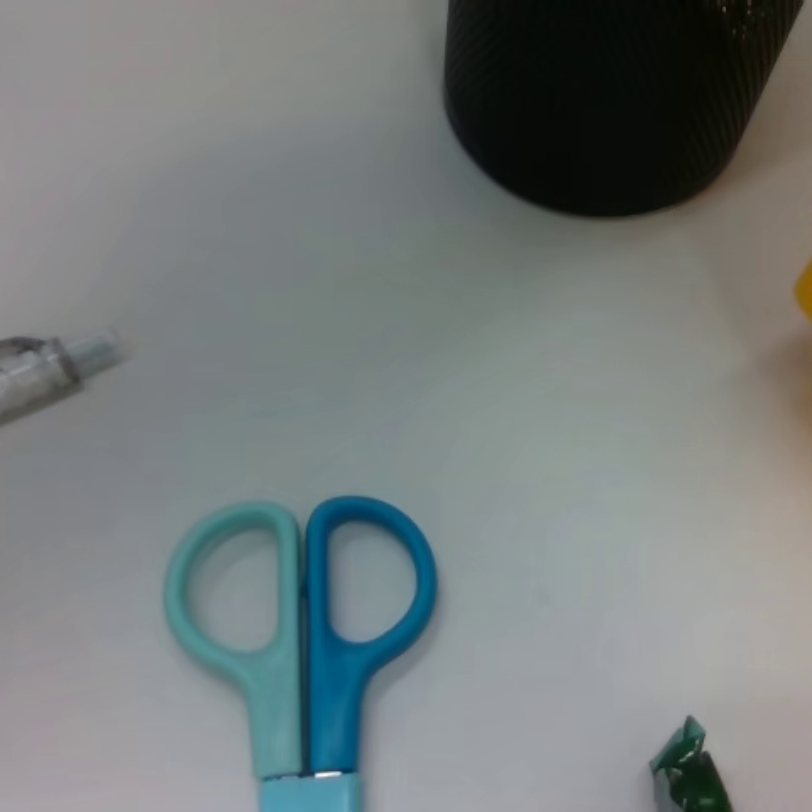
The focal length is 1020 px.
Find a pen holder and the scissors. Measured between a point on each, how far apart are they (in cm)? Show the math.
Pen holder: pixel (618, 83), depth ~ 21.9 cm
Scissors: pixel (301, 645), depth ~ 20.4 cm
Difference across the image ~ 13.3 cm
Depth difference = 21.9 - 20.4 = 1.5 cm
Straight-line distance = sqrt(difference across the image**2 + depth difference**2) = sqrt(13.3**2 + 1.5**2) = 13.4 cm
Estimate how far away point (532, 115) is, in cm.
23.3
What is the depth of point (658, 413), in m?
0.234
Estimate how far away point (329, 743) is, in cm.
19.2
